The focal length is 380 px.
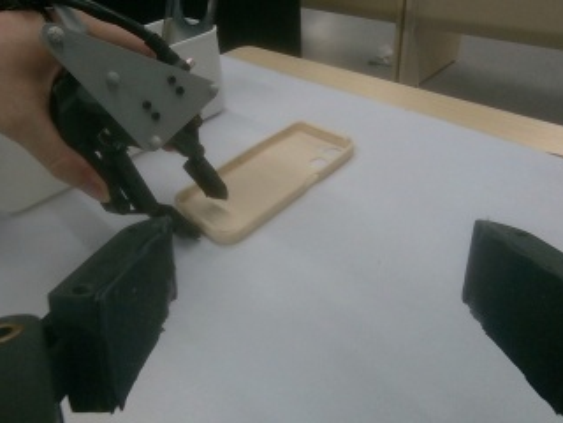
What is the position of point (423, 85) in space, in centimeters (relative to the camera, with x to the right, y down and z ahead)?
(72.5, -64.4, 194.7)

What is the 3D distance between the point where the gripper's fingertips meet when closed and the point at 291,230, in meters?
0.187

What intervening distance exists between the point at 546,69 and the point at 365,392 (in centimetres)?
229.2

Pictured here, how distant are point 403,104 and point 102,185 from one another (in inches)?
14.69

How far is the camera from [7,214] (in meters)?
0.354

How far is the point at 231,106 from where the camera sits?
47.2 centimetres

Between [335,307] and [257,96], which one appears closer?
[335,307]

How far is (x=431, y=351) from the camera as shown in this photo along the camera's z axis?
0.211 metres

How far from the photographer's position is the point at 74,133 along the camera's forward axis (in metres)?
0.219

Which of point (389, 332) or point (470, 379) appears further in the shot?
point (389, 332)

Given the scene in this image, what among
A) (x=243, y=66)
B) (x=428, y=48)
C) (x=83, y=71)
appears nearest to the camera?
(x=83, y=71)

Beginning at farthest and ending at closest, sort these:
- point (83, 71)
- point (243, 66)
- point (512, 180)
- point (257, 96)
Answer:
point (243, 66), point (257, 96), point (512, 180), point (83, 71)

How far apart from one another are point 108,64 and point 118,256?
13.4 cm

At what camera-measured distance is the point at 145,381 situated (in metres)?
0.219

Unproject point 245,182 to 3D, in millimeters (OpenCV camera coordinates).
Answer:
(-33, -26, 350)

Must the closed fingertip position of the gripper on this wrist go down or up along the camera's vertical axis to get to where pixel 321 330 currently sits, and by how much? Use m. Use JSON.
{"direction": "down", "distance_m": 0.063}

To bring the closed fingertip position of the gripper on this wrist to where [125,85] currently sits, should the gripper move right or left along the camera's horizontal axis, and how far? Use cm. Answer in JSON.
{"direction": "left", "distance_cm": 8.4}

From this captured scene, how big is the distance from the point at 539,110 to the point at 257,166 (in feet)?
5.729

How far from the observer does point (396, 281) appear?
25.1cm

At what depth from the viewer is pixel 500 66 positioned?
6.601 ft

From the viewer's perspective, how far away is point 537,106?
165.2cm

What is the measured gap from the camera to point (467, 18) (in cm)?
151.2

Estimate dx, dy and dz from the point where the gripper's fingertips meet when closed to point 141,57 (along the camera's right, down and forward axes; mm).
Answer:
(-77, -83, 73)

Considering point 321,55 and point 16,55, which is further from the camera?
point 321,55

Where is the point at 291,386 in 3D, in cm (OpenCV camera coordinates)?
(0.5, 9.6, 20.7)

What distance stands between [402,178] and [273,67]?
0.365 metres

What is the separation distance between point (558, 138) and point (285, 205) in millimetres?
289
